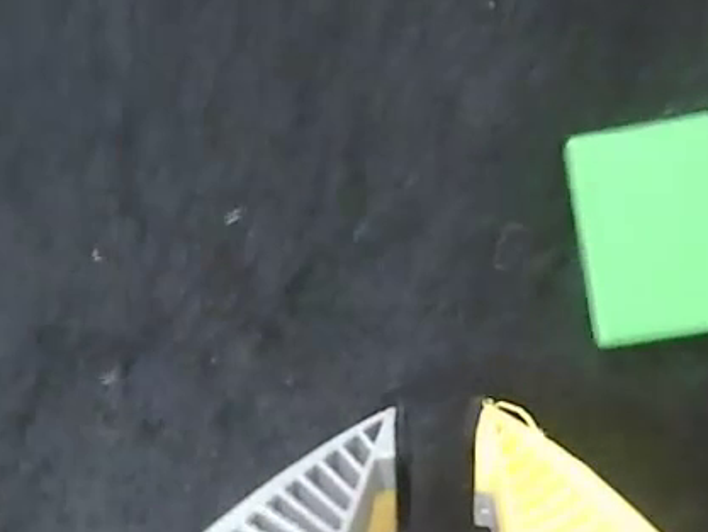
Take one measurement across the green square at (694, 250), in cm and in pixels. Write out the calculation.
Real size ≈ 3.5 cm
Edges: (674, 119), (707, 331)
Size in pixels = √((707 - 674)² + (331 - 119)²) = 215 px
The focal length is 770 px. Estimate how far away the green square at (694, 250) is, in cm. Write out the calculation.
Depth = focal length · real size / size in pixels = 770 · 3.5 / 215 = 12.5 cm
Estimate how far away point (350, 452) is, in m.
0.119
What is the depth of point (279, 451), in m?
0.141
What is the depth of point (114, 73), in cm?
14.3
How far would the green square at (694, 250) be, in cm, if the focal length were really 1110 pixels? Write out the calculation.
Depth = focal length · real size / size in pixels = 1110 · 3.5 / 215 = 18.1 cm
